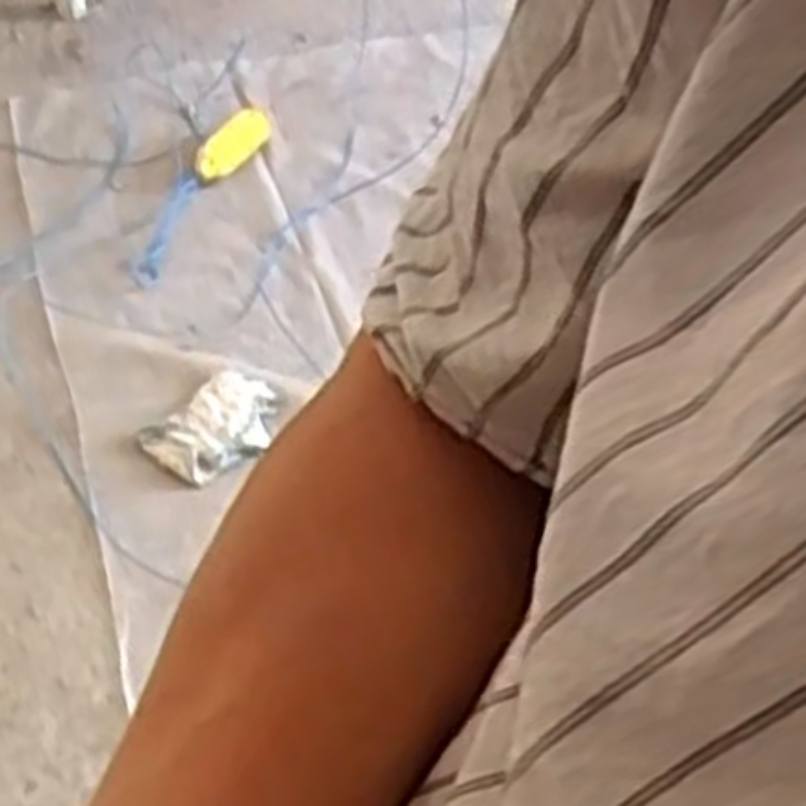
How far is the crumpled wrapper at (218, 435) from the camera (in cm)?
175.3
